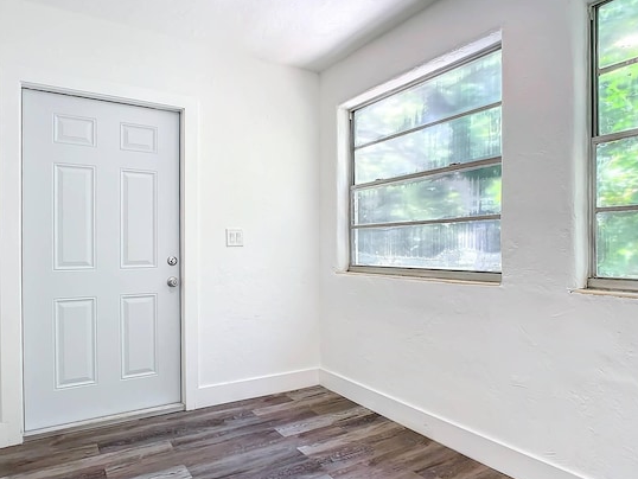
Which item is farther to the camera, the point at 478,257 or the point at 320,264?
the point at 320,264

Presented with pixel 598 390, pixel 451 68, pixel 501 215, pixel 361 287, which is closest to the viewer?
pixel 598 390

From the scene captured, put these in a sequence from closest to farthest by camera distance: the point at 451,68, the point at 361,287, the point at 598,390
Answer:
the point at 598,390
the point at 451,68
the point at 361,287

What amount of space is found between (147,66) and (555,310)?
8.90ft

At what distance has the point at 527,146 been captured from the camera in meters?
2.02

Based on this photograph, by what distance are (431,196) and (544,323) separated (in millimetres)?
1013

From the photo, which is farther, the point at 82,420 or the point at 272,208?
the point at 272,208

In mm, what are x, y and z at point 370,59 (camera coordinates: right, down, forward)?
(346, -1206, 2963)

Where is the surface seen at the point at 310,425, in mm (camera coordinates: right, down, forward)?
(-56, 1151, 2621)

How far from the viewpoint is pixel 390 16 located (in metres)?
2.64

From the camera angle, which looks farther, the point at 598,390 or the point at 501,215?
the point at 501,215

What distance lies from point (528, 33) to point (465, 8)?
0.44 metres

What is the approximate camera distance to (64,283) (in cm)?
256

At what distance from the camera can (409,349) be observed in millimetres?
2591

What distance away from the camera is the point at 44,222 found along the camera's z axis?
2.52 meters

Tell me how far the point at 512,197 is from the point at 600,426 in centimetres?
103

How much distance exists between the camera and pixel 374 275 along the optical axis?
9.55ft

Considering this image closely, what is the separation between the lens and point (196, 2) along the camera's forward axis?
8.11 ft

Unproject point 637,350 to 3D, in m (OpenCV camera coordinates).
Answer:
(1.19, 0.42, 1.62)

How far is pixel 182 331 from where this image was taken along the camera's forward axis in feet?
9.52

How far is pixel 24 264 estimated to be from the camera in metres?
2.45

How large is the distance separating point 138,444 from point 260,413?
779mm

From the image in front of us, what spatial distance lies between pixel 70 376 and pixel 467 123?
2.76 m
